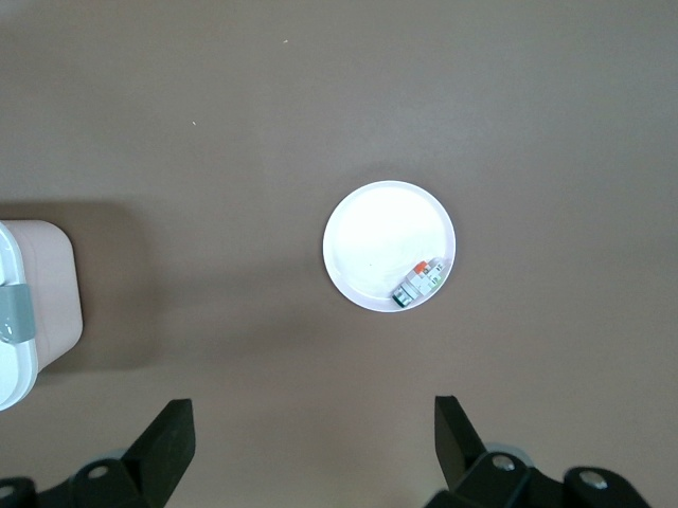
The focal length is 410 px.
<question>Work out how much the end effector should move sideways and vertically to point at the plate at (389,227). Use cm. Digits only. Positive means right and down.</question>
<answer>(8.2, -5.1)</answer>
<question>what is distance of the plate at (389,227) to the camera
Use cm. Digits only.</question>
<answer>58.2</answer>
